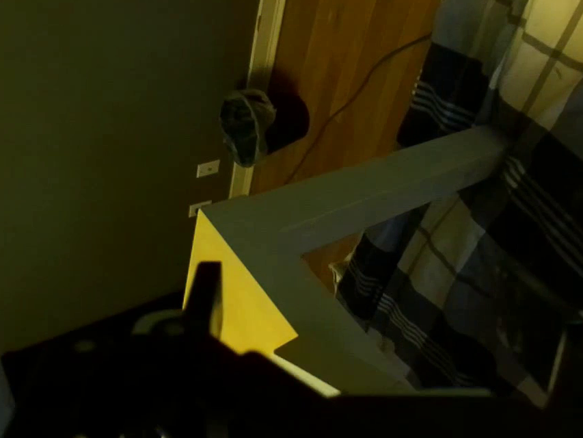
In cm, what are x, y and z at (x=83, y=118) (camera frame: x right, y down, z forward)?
(-74.5, -35.9, 176.3)

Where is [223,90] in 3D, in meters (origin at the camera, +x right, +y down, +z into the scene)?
(-0.283, -0.527, 2.062)

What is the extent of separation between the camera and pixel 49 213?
1.913 m

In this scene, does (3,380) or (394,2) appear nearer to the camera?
(394,2)

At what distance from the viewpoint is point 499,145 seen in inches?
25.83

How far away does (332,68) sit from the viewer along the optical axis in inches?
72.52

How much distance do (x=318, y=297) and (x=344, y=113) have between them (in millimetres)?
1540

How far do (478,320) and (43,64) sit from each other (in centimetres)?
150.0

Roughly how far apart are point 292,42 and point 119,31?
2.171ft

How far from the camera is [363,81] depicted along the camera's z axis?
5.709 ft

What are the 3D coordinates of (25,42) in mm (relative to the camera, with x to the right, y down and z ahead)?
(-814, -541, 1500)

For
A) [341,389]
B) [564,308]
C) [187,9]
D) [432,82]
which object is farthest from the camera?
[187,9]

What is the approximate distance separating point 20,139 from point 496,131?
156.0cm

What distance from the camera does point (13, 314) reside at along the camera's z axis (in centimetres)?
209.5

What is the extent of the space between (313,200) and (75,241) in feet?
6.051

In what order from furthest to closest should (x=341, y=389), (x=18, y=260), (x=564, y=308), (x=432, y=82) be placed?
(x=18, y=260) > (x=432, y=82) > (x=564, y=308) > (x=341, y=389)

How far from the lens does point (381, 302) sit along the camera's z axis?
0.884 m

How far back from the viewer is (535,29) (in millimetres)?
583

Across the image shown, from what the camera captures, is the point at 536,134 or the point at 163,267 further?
the point at 163,267

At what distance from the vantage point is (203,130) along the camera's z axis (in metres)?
2.125

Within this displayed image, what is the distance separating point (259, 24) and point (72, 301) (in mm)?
1473

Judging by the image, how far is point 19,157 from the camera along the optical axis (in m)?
1.703

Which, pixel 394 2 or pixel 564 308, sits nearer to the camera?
pixel 564 308
